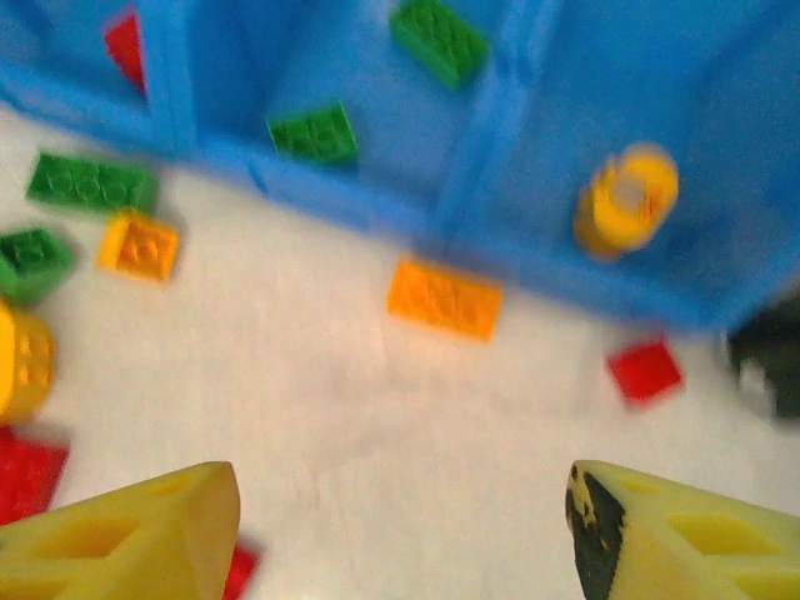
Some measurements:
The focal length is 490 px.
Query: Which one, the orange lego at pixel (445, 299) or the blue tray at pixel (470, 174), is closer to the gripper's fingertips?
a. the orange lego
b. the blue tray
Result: b
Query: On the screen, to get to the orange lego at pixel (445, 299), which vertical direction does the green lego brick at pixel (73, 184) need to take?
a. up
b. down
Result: b
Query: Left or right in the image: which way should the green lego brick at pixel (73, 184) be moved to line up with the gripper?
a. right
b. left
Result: a
